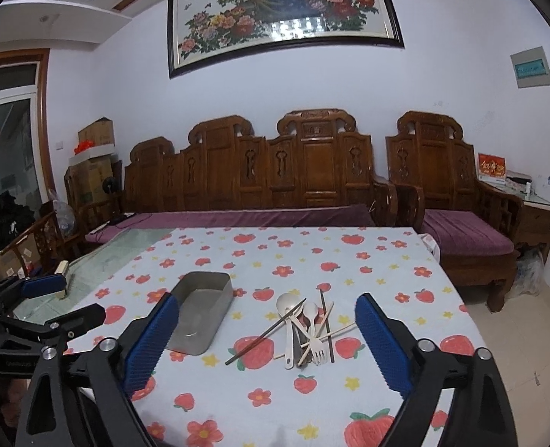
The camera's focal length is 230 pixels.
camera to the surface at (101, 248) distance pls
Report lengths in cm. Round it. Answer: It's roughly 88 centimeters from the lens.
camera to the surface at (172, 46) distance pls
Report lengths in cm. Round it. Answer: It's roughly 143 centimeters from the lens.
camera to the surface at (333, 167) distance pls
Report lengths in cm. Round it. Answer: It's roughly 144 centimeters from the lens.
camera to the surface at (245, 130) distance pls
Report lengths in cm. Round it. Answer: It's roughly 156 centimeters from the lens.
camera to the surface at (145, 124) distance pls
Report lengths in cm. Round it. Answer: It's roughly 175 centimeters from the lens.
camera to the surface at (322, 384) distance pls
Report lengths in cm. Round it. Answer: It's roughly 29 centimeters from the lens.
